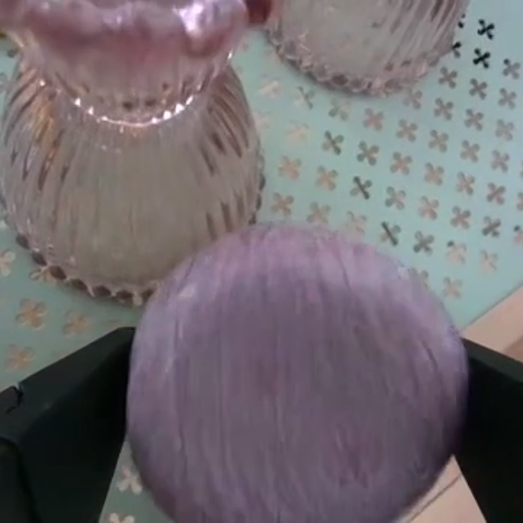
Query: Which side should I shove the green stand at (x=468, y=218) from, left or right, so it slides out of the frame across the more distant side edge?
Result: right
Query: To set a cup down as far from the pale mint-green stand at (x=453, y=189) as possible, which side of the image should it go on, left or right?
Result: left
